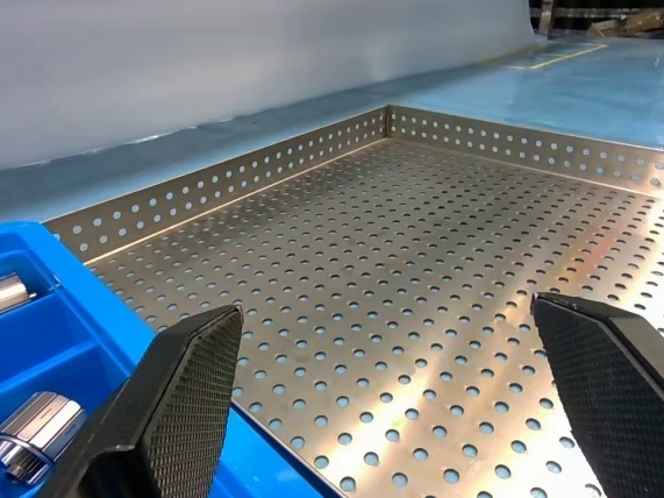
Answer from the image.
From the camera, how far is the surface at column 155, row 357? 8cm
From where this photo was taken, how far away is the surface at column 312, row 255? 34cm
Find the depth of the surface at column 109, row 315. 19cm
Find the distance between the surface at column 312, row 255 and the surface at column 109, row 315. 17cm
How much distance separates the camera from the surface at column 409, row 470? 19cm
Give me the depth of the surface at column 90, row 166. 51cm
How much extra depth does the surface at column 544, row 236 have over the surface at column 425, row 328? 8cm
